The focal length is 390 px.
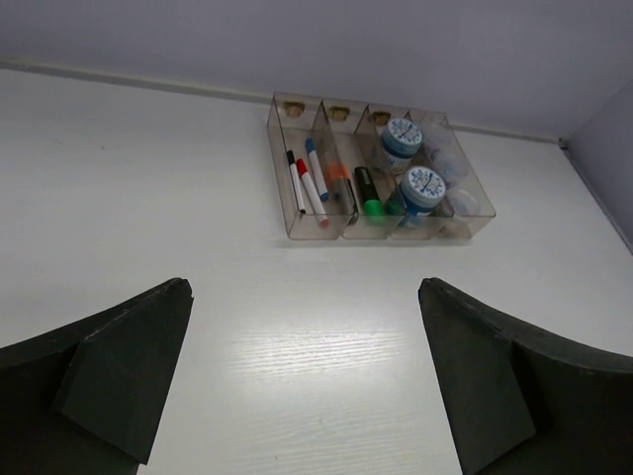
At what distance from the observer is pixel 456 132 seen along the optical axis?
787 mm

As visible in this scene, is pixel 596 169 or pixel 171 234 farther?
pixel 596 169

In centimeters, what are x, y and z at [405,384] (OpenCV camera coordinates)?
(10.2, 16.8, 45.7)

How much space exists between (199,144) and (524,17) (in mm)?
582

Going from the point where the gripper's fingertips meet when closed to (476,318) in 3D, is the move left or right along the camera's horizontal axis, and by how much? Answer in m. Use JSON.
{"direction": "right", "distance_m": 0.046}

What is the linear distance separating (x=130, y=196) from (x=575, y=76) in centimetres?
85.2

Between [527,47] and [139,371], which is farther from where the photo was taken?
[527,47]

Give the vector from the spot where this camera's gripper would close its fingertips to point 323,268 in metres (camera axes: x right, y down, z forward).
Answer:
(0.012, 0.018, 0.364)

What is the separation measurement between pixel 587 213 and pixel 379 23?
1.810 ft

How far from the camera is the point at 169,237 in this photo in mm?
474

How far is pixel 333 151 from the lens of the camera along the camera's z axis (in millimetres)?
575

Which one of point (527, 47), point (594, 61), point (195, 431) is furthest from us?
point (594, 61)

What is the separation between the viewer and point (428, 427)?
43.8 centimetres

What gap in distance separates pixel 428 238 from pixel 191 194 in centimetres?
35.5

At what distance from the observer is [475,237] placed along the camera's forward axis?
633mm

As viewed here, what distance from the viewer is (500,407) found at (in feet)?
0.278

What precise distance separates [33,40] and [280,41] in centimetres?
36.2

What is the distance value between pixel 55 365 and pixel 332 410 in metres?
0.382

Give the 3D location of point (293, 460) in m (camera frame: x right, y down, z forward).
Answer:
(-0.026, 0.215, 0.380)

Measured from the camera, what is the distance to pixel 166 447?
0.355 metres

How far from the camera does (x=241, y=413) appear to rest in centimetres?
39.0

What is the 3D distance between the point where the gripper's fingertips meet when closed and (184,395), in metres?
0.300

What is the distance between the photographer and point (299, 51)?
640mm

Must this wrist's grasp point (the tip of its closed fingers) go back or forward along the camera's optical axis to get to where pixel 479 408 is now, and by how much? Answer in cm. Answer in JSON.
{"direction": "back", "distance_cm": 5.3}

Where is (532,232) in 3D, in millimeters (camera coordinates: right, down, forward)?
(379, -20, 683)

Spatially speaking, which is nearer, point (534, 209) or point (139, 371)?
point (139, 371)

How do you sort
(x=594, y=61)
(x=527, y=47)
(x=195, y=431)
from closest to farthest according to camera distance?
(x=195, y=431) < (x=527, y=47) < (x=594, y=61)
